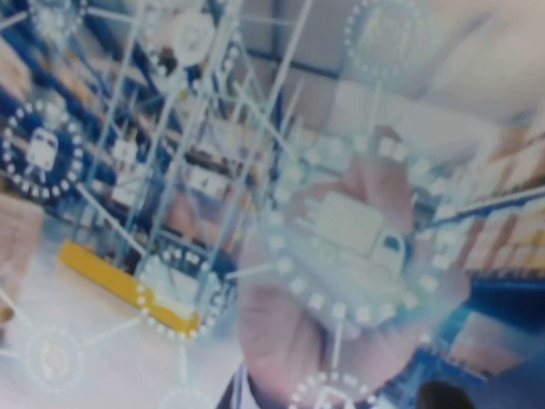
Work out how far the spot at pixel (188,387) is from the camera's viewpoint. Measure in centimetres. 15.1cm.
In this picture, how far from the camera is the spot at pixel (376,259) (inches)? That's 5.4in.
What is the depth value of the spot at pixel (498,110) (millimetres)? It's about 128mm away.
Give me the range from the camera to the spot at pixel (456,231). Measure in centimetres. Close to 13.2cm.
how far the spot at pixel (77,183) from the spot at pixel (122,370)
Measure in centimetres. Roughly 4.2cm in a straight line.
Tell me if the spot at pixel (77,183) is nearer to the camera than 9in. yep
